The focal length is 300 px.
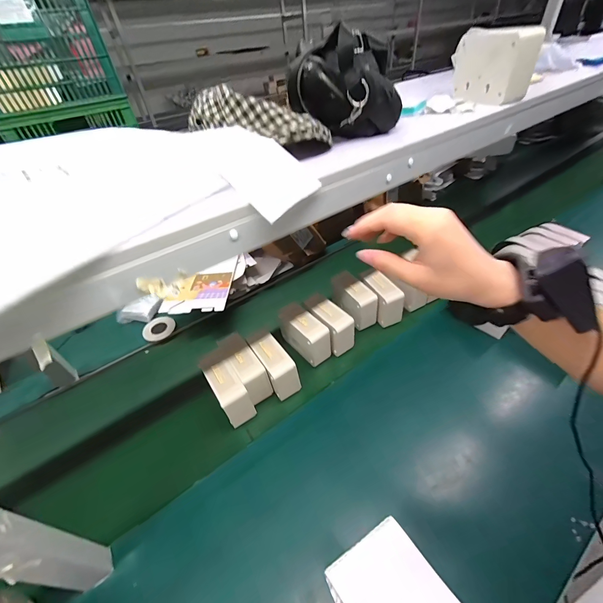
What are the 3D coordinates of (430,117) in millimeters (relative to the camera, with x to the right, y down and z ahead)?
(236, -337, 541)

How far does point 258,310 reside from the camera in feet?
2.917

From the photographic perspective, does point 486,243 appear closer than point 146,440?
No

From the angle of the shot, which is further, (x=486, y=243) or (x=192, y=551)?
(x=486, y=243)

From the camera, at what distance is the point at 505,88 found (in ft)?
1.728

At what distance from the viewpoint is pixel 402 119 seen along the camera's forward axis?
0.541 m

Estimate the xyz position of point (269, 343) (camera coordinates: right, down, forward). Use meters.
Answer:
(-0.069, 0.092, 0.644)

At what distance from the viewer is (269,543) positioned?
20.38 inches

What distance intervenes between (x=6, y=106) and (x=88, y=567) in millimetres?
1293

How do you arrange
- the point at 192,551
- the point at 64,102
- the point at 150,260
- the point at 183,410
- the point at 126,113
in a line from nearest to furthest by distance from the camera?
the point at 150,260 → the point at 192,551 → the point at 183,410 → the point at 64,102 → the point at 126,113

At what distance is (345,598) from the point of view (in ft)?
1.316

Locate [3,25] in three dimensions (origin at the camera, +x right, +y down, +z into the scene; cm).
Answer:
(-87.3, -80.8, 86.4)

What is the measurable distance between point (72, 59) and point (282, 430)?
1342 millimetres

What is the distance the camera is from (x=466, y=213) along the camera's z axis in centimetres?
130.5

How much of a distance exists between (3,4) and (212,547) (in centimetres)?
147.8

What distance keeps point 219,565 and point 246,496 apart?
10.0 cm

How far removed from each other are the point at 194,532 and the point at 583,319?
1.977ft

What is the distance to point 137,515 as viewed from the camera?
0.612 meters

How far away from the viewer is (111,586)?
439mm

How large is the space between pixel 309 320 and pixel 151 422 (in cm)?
44.8

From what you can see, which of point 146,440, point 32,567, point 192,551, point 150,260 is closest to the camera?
point 150,260

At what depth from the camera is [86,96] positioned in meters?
1.045

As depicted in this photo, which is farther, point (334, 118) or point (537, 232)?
point (537, 232)
